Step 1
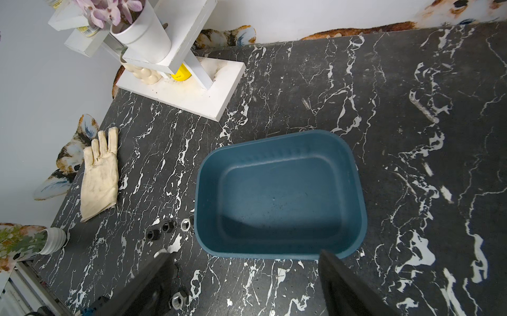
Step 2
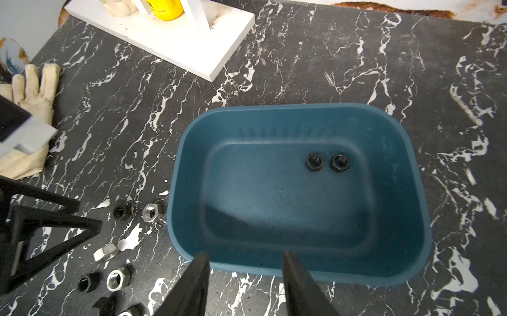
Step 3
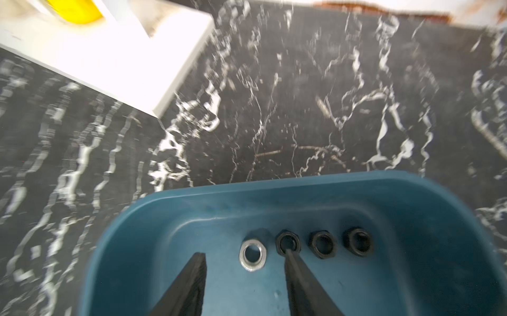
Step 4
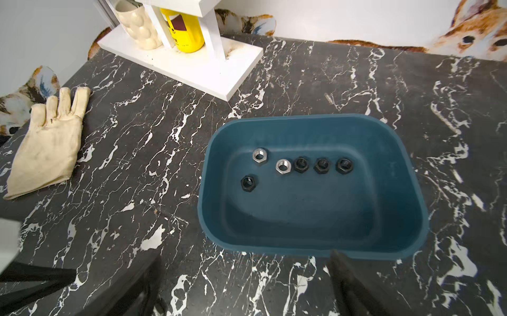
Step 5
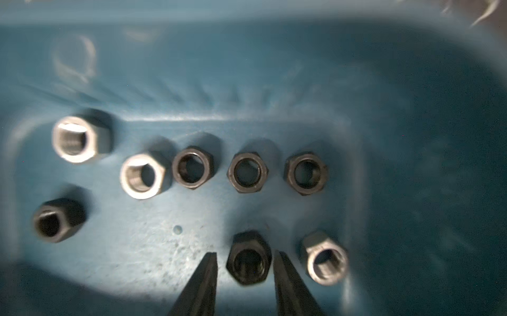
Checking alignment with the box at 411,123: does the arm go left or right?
right
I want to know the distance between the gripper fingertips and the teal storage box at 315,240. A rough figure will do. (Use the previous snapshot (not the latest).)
175 mm
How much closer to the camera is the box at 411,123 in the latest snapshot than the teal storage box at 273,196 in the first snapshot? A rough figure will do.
252 mm
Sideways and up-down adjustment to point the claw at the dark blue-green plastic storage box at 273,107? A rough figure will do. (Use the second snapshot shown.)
right 31 mm / up 46 mm
